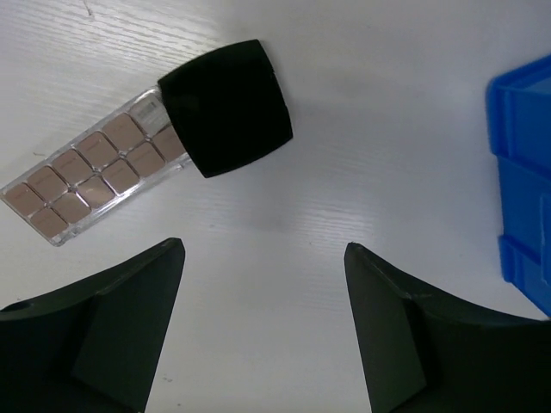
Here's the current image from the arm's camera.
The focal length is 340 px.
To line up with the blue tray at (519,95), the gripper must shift right.
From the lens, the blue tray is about twenty centimetres away.
